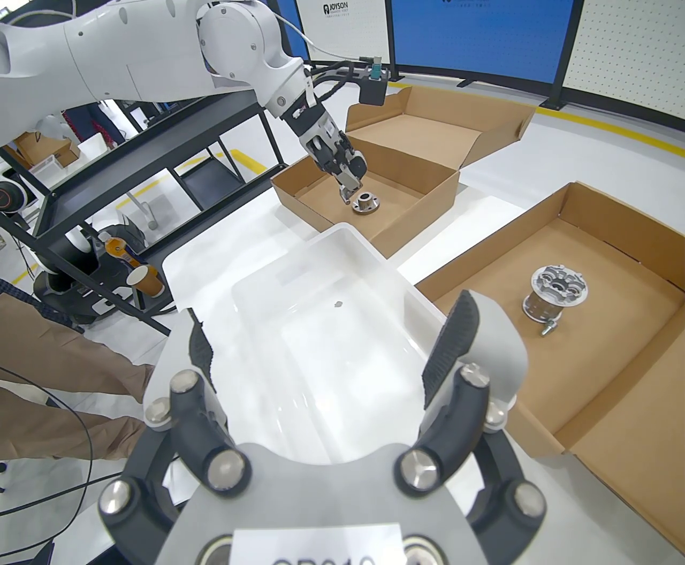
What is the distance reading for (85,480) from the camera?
103.3 centimetres

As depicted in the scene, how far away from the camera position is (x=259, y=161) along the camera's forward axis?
7.032 ft

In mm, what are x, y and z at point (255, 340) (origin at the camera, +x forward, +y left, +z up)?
(385, 120, -93)

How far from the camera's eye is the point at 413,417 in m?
0.294

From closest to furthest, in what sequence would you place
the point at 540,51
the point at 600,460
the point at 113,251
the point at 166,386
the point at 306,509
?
the point at 306,509 → the point at 166,386 → the point at 600,460 → the point at 113,251 → the point at 540,51

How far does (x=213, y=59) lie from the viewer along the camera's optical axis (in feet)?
0.975

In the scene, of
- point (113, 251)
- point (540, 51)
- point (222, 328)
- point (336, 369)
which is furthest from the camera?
point (540, 51)

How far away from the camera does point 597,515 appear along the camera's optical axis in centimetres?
20.6

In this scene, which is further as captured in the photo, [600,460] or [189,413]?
[600,460]

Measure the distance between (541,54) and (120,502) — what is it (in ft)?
7.198

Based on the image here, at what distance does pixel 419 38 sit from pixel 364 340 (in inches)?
95.64

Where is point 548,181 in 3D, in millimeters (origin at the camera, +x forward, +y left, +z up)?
(1230, -1075, 493)

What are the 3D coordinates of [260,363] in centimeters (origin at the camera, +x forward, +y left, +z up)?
(37.6, 10.9, -12.4)

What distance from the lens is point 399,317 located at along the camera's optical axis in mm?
366

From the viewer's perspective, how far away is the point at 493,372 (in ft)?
0.248

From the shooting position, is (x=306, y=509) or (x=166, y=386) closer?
(x=306, y=509)

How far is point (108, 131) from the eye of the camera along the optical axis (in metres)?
2.351

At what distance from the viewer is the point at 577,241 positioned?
372 mm

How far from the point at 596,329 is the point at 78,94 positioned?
0.690 m

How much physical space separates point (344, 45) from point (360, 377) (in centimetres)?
306.0

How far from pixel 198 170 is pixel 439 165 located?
2.189m

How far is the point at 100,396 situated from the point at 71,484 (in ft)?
1.289
